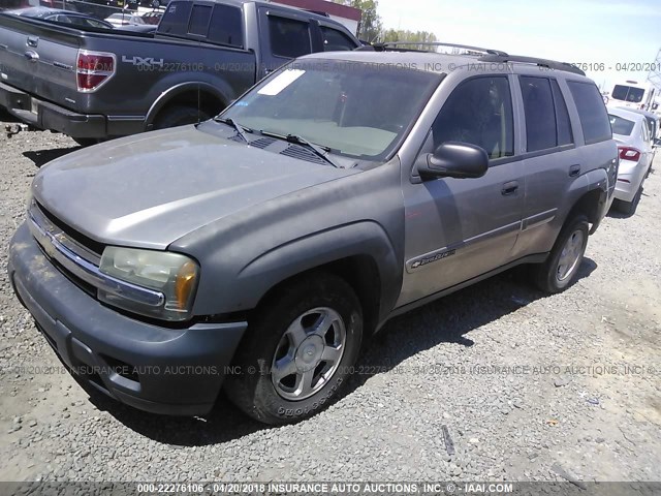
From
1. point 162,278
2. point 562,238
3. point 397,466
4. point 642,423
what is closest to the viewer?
point 162,278

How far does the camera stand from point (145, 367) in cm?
222

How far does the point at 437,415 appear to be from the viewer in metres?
3.08

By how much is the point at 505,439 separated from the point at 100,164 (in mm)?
2660

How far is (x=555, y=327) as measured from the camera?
4.39 metres

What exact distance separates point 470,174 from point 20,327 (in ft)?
9.24

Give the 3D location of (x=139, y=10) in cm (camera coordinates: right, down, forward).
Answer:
(-914, -1137, 2598)

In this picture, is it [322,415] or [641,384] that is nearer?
[322,415]

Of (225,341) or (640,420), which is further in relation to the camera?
(640,420)

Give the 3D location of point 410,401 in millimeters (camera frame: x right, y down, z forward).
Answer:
(466, 893, 3154)

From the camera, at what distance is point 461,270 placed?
3.50 metres

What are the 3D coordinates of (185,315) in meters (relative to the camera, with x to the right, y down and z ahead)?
(-0.59, 0.28, 2.22)

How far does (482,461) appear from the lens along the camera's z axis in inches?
110

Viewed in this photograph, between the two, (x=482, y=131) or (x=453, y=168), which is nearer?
(x=453, y=168)

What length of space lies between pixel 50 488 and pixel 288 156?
1.95 meters

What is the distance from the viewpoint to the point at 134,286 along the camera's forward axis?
2227 mm

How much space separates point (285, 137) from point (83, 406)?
72.9 inches

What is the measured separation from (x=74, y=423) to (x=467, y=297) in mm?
3191

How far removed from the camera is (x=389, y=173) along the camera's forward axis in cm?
290

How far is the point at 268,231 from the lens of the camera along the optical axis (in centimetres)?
238

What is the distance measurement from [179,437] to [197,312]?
827mm

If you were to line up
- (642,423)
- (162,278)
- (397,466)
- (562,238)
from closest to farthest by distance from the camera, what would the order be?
(162,278), (397,466), (642,423), (562,238)

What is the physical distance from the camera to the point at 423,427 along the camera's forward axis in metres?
2.97
